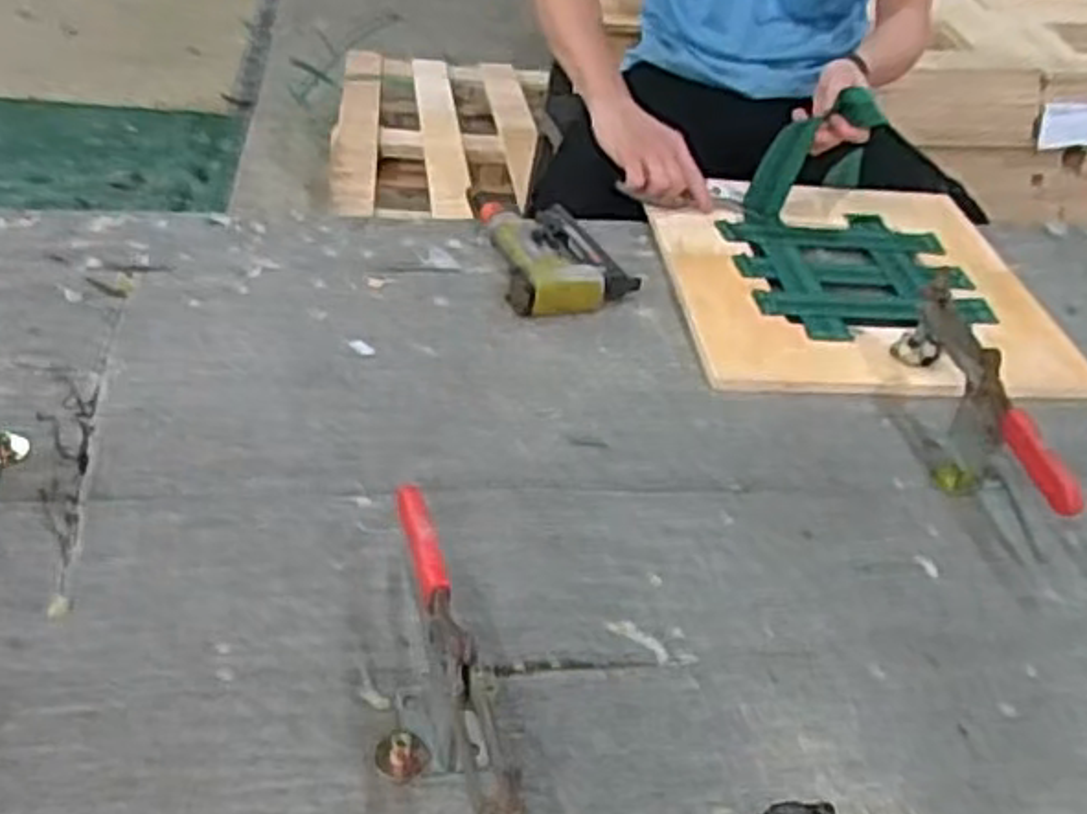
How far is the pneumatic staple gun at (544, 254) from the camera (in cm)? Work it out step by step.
Opposite edges: (471, 194), (639, 288)
True span ≈ 20.9 cm
Span in pixels = √((639 - 471)² + (288 - 194)²) = 193 px
Focal length ≈ 1090 px
Distance from the camera = focal length × true span / span in pixels = 1090 × 20.9 / 193 = 118.0 cm
